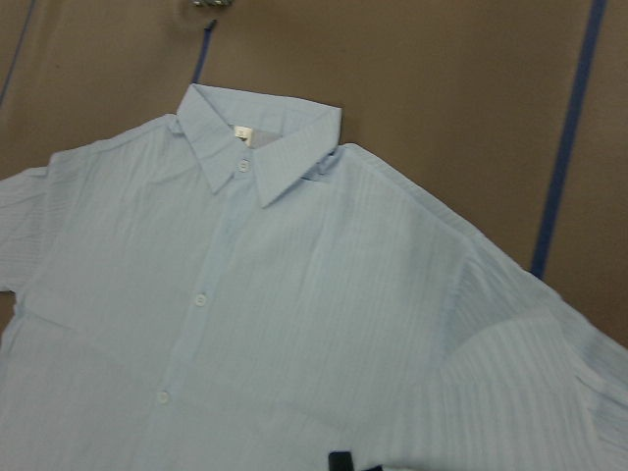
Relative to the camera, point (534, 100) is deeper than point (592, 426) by 144 millimeters.
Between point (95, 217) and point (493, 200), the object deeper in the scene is point (95, 217).
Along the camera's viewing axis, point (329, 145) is 429 millimeters out.
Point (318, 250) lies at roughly 424 millimeters from the camera.
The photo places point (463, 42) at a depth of 405 millimeters.
